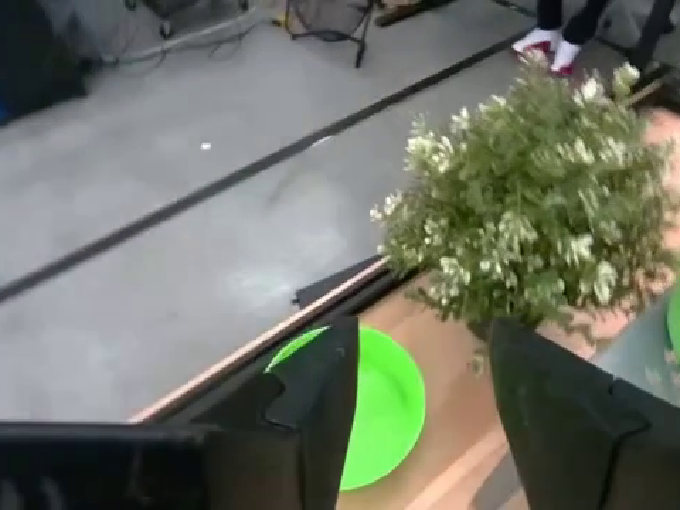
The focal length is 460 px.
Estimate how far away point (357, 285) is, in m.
0.419
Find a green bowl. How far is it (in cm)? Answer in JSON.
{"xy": [390, 412], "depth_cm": 36.0}
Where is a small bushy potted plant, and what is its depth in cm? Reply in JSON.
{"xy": [529, 220], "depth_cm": 24.9}
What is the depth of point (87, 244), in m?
1.580
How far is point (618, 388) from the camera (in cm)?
6.7
